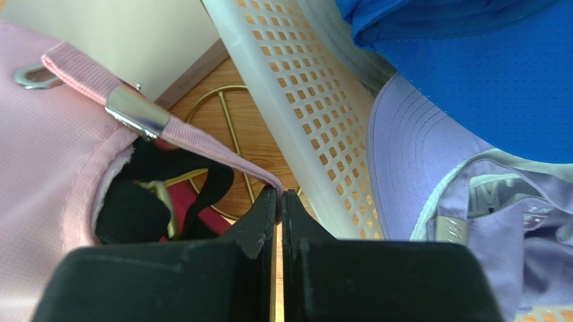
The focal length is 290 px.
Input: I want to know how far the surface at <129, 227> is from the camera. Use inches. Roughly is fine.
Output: 5 inches
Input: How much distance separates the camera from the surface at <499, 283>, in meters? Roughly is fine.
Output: 0.17 meters
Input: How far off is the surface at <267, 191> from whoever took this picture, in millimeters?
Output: 134 millimeters
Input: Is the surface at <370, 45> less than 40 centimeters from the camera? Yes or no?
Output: yes
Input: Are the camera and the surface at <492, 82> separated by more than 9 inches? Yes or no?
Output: no
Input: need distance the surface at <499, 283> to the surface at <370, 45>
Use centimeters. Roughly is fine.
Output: 16 centimeters
